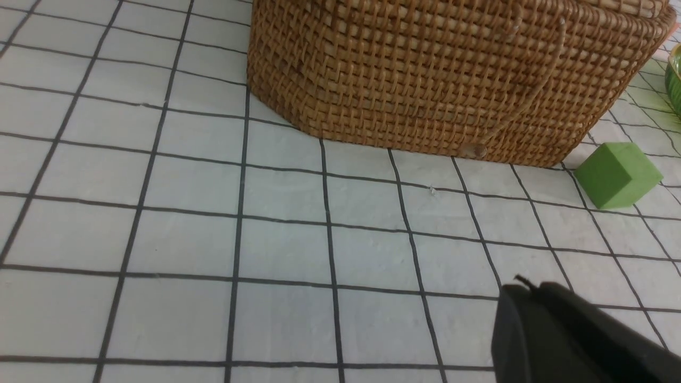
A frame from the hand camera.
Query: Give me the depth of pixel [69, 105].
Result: Pixel [69, 105] appears at a camera distance of 11.4 inches.
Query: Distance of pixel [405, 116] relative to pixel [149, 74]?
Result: Taking depth into account, pixel [149, 74] and pixel [405, 116] are 7.0 inches apart.
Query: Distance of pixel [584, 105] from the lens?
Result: As far as I can tell, pixel [584, 105] is 12.3 inches from the camera.
